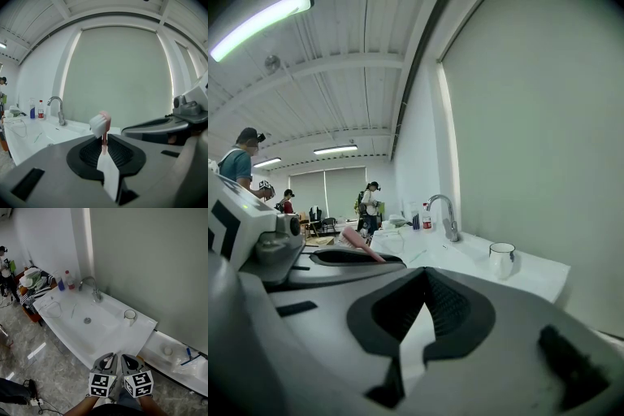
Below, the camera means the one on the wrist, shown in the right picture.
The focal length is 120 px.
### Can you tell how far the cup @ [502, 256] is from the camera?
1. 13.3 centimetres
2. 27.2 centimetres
2.

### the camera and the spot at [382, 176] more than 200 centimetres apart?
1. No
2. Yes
2.

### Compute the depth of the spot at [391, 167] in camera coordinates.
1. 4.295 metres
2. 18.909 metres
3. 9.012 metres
1.

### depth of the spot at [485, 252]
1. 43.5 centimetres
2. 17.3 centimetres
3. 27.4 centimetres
1.

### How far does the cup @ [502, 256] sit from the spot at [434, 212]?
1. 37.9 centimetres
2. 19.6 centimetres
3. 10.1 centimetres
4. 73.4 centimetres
4.

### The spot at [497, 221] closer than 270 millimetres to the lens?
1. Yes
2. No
2.

